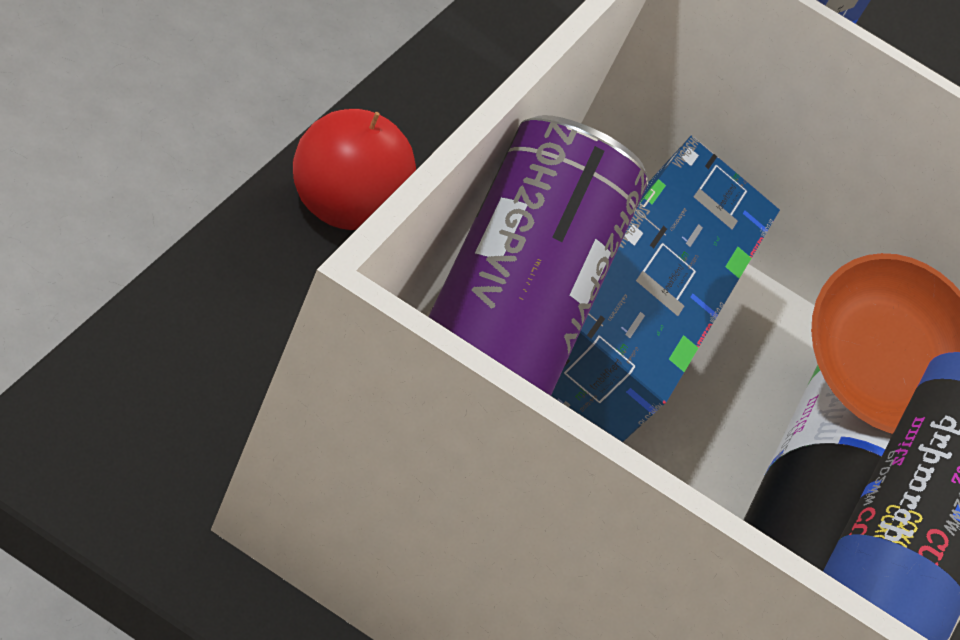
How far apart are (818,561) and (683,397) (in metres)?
0.185

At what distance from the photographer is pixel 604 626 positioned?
61.5 cm

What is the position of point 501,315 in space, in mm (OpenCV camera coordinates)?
(9, -2, 683)

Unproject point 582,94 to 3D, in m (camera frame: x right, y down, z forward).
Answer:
(0.058, -0.128, 0.886)

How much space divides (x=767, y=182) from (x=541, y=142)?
0.267m

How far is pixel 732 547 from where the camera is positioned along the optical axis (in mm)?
564

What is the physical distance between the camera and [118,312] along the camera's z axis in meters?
0.758

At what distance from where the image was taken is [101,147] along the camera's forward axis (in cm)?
199.2

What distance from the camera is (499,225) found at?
2.285 ft

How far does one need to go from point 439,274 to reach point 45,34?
4.839 feet

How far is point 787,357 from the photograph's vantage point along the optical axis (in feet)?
3.002

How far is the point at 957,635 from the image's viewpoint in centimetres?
74.8

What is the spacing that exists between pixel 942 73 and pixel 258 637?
0.803 meters

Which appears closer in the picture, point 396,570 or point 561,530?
point 561,530

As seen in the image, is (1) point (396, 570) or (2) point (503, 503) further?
(1) point (396, 570)

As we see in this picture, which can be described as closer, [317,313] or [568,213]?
[317,313]

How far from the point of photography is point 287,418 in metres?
0.630
